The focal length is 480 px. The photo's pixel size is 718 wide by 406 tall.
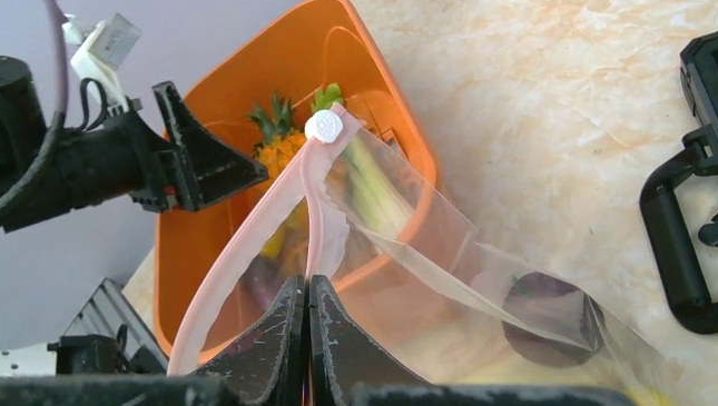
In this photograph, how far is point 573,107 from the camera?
50.6 cm

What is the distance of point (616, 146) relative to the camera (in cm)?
46.1

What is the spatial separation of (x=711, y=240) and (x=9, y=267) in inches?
33.45

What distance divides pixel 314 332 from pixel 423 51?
2.044 feet

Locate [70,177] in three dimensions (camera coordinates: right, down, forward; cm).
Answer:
(-21.2, -1.9, 33.8)

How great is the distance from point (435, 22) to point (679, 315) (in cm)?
48.9

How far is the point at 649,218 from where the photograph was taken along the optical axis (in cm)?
39.9

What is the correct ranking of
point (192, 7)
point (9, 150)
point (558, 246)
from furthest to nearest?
point (192, 7)
point (558, 246)
point (9, 150)

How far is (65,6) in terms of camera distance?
0.639 m

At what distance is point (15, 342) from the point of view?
0.719m

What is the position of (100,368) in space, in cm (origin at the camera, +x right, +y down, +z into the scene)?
(-27.3, 17.5, 48.1)

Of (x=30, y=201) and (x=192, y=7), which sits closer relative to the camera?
(x=30, y=201)

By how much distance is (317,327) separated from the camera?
0.329 feet

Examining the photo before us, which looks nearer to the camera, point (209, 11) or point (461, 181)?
point (461, 181)

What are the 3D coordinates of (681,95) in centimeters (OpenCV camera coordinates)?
(29.0, -9.7, 45.6)

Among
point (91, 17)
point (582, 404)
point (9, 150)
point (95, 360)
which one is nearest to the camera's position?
point (582, 404)

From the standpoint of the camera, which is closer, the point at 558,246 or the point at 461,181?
the point at 558,246

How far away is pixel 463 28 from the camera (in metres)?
0.653

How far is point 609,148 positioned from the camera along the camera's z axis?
0.464 m

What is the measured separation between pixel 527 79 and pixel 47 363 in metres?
0.591

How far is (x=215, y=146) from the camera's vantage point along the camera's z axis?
15.11 inches

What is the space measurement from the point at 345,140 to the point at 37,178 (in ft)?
0.776

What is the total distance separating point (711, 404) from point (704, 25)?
349 millimetres
